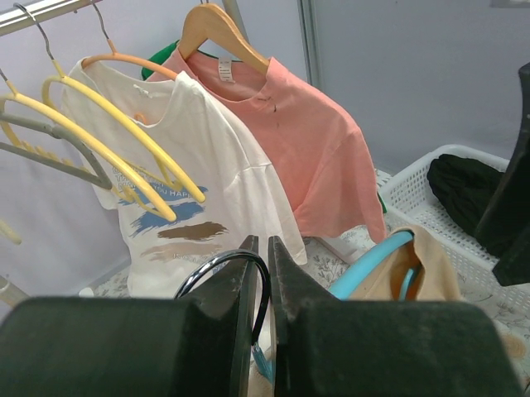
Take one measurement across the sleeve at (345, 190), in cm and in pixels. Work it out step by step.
True span ~ 11.3 cm
Opposite edges: (305, 198), (376, 185)
Apparent span = sqrt((376 - 305)**2 + (198 - 185)**2) = 72 px
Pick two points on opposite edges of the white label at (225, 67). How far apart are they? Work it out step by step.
True span ~ 3.6 cm
Opposite edges: (224, 57), (227, 81)
Apparent span = sqrt((227 - 224)**2 + (81 - 57)**2) = 24 px
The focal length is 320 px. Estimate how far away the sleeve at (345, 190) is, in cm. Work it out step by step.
Distance = focal length * true span / apparent span = 320 * 11.3 / 72 = 50.2 cm
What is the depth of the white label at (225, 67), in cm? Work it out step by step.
Distance = focal length * true span / apparent span = 320 * 3.6 / 24 = 48.0 cm
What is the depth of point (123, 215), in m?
0.625
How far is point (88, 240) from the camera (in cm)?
73.4
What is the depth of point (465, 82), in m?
0.628
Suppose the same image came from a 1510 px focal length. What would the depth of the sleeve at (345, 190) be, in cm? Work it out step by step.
Distance = focal length * true span / apparent span = 1510 * 11.3 / 72 = 237.0 cm
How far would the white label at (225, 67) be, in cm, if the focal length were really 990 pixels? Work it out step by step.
Distance = focal length * true span / apparent span = 990 * 3.6 / 24 = 148.5 cm
